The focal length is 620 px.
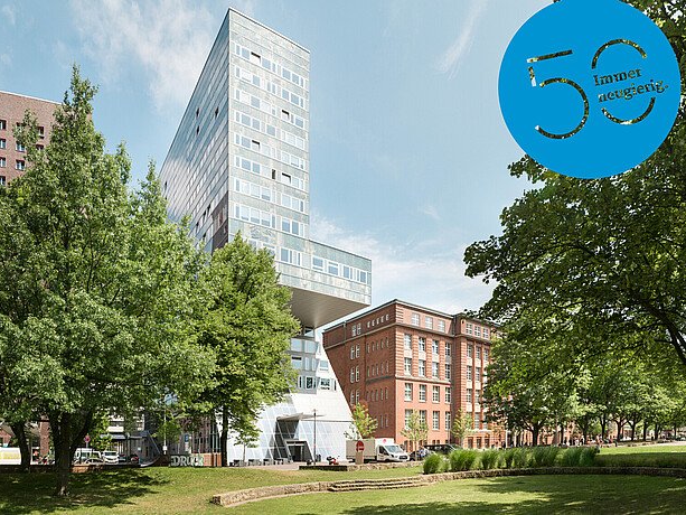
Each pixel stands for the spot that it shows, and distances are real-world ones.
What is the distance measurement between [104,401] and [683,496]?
60.0ft

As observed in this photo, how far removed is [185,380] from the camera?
2399cm

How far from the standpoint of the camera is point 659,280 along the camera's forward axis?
1415 cm

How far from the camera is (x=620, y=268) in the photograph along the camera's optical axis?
15125 mm

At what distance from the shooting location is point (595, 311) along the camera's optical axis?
16.4 m

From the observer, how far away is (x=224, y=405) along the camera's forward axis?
34931 mm

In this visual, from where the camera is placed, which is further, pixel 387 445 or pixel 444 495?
pixel 387 445

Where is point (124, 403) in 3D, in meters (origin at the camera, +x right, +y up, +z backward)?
(-8.02, -5.36, -22.41)

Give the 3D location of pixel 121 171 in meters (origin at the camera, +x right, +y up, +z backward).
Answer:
(-9.15, 3.54, -25.18)

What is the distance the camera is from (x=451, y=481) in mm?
30886

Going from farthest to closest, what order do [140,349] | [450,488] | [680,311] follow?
[450,488] > [140,349] > [680,311]

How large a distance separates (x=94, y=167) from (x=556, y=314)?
17781 mm

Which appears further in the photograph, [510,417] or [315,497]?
[510,417]

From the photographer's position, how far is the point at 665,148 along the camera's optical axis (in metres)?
14.6

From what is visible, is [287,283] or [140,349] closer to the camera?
[140,349]

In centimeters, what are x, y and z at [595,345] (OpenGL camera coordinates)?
(741, -257, -1826)

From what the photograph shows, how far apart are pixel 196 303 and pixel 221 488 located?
27.4 feet

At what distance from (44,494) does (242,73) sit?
50.6 meters

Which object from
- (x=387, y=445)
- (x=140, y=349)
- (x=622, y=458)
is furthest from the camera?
(x=387, y=445)

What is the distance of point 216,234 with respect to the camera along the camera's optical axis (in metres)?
63.2

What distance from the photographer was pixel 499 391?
1953 cm

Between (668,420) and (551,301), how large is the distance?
3344 cm

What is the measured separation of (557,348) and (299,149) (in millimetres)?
54559
